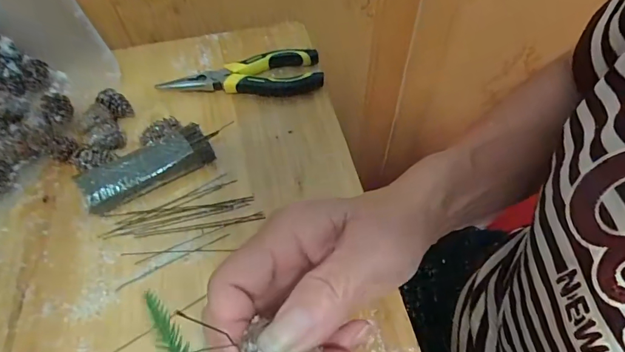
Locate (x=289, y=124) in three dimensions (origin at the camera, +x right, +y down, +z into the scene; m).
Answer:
(-0.022, -0.048, 0.366)

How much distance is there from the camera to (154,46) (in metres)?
0.43

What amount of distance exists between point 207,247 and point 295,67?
0.692 feet

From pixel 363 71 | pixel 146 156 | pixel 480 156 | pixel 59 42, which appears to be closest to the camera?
pixel 480 156

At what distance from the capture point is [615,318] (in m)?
0.18

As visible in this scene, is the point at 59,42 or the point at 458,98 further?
the point at 458,98

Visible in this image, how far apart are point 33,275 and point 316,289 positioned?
0.25 m

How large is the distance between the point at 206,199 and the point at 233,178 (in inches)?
1.15

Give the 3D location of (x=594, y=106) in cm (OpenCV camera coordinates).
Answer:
(17.1, -4.2, 23.8)

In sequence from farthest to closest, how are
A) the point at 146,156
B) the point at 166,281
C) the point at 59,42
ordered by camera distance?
the point at 59,42, the point at 146,156, the point at 166,281

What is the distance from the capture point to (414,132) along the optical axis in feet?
2.59

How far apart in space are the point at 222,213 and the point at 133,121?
0.470ft

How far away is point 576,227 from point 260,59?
0.30 meters

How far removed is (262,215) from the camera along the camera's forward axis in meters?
0.32

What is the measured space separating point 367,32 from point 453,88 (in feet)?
0.69

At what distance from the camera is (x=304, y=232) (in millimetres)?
180

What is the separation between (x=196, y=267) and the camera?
290 mm

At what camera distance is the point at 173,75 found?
41.0 centimetres

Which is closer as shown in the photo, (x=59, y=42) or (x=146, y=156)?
(x=146, y=156)

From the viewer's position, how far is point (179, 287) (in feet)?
0.93

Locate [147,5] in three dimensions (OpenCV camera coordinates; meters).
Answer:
(-0.197, -0.202, 0.465)

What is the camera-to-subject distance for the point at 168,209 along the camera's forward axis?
318 mm

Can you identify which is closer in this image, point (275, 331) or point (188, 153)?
point (275, 331)
